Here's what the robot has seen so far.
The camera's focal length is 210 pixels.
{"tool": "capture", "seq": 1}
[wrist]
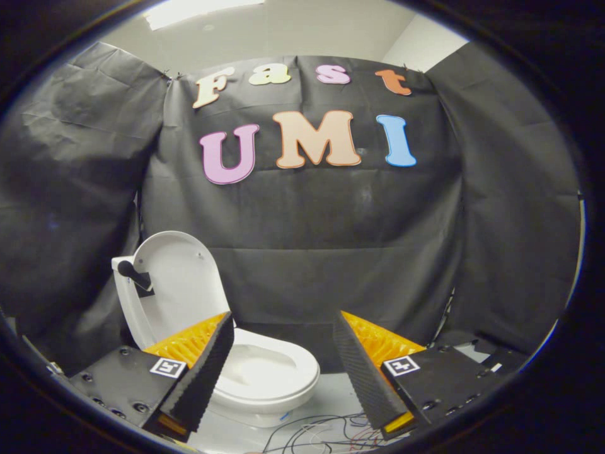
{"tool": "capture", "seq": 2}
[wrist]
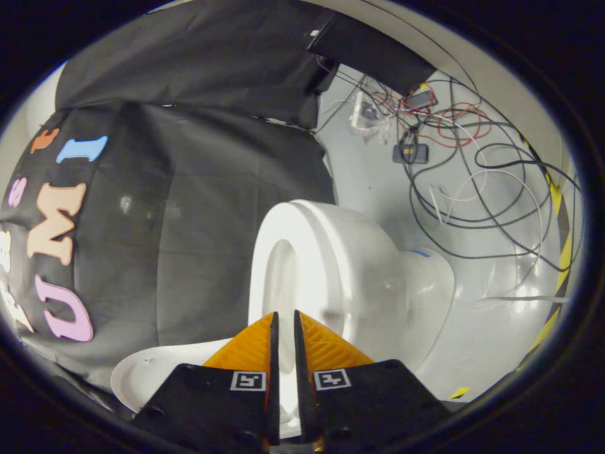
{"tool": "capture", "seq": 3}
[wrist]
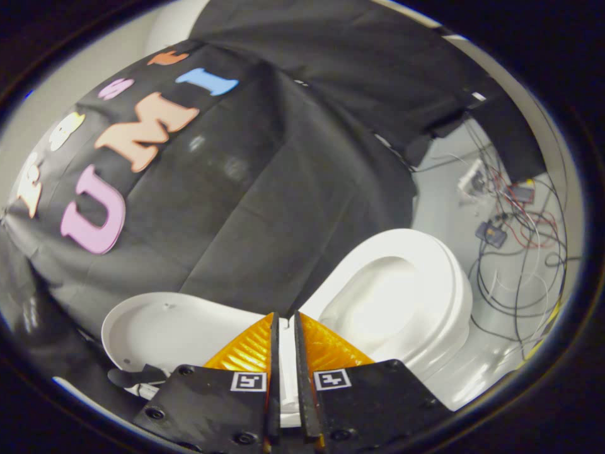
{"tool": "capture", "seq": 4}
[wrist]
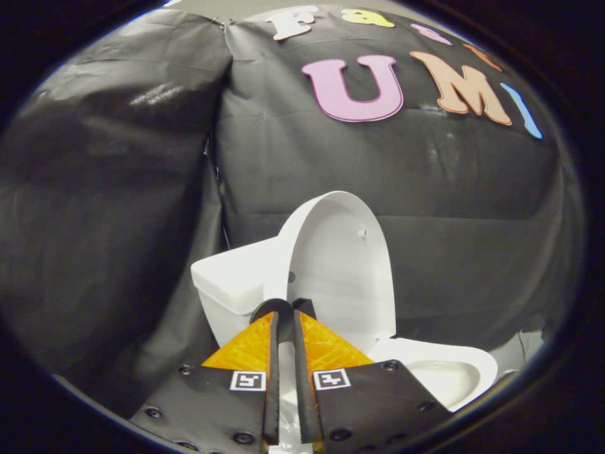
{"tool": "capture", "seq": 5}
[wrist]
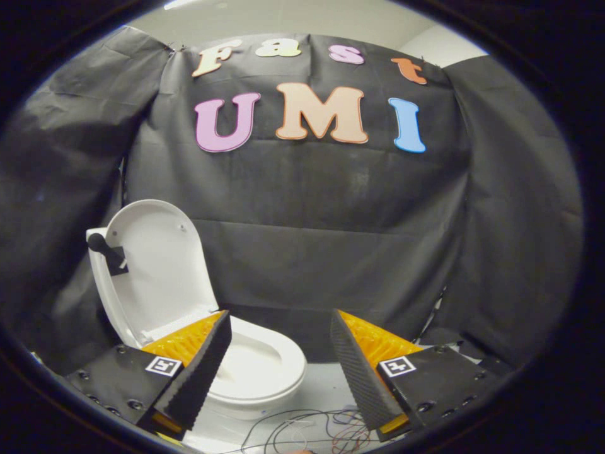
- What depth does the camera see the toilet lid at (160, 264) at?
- 46 centimetres
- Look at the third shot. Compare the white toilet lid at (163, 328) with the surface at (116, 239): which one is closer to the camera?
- the white toilet lid at (163, 328)
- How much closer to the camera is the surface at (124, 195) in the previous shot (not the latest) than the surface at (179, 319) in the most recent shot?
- 17 centimetres
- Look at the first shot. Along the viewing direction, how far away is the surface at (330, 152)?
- 78 centimetres
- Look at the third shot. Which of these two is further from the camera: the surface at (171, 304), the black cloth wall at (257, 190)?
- the black cloth wall at (257, 190)
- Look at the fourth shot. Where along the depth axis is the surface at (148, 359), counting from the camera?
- 26 centimetres
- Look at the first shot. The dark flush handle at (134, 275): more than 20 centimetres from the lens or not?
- yes
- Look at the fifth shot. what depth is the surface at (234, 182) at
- 73 centimetres
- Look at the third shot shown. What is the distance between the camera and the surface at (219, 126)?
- 63 centimetres
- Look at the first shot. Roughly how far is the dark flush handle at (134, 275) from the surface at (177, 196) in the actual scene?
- 58 centimetres
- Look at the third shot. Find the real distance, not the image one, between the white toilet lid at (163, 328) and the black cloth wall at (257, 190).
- 55 centimetres
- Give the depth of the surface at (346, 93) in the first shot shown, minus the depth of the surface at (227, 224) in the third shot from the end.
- 15 centimetres
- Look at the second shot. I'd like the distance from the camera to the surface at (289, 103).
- 84 centimetres
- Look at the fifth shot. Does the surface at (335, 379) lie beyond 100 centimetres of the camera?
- no
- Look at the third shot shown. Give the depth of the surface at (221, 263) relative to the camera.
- 61 centimetres
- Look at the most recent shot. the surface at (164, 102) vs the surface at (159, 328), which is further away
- the surface at (164, 102)
